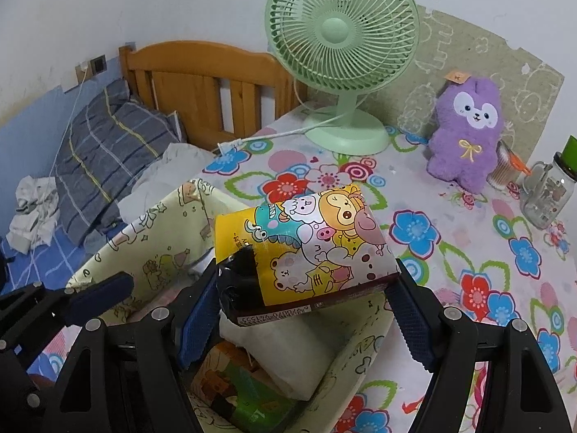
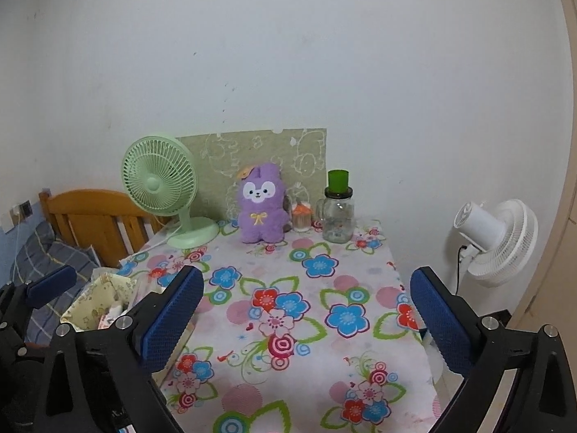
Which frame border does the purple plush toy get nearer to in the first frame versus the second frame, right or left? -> right
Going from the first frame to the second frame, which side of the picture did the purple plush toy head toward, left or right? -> left
